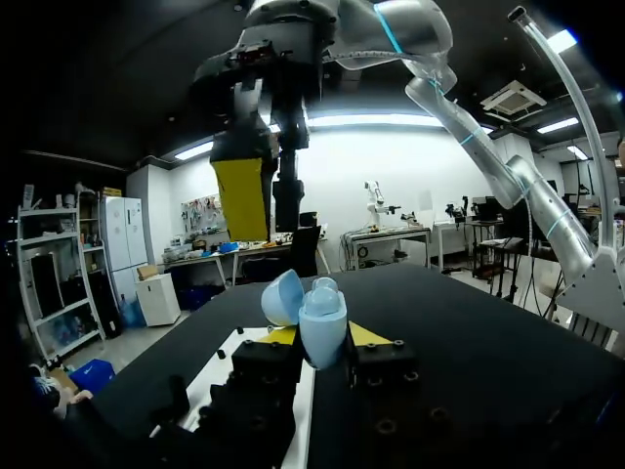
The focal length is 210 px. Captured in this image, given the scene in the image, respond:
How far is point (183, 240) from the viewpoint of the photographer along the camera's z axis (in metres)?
2.989

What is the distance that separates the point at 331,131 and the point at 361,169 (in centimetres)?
83.1

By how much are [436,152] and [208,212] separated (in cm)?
404.7

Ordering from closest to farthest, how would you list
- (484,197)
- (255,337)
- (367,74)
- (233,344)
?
(233,344) → (255,337) → (367,74) → (484,197)

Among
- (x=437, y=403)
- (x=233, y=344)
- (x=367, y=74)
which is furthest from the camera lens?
(x=367, y=74)

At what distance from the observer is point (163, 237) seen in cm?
280.8

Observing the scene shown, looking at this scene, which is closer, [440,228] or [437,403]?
[437,403]

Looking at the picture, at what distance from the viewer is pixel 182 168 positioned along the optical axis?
9.873 feet

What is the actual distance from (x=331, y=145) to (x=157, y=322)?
3.624 metres

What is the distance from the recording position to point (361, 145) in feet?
9.883

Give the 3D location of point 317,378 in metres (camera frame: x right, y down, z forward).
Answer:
(-0.011, 0.158, 0.210)

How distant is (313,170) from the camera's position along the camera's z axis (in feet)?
9.956

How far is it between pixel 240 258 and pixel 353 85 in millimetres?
3020

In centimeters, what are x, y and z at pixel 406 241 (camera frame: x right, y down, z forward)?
(124.4, -6.6, 304.8)

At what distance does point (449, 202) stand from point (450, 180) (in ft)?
1.359

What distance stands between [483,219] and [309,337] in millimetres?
3017

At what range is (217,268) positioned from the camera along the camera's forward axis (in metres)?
2.948

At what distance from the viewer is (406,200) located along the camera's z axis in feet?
9.962

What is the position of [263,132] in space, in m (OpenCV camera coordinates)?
(-0.026, -0.047, 0.074)

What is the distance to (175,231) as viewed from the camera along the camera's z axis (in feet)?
10.067

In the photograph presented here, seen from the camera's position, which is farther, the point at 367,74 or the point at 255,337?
the point at 367,74

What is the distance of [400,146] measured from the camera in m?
3.001

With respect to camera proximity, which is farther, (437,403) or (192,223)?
(192,223)
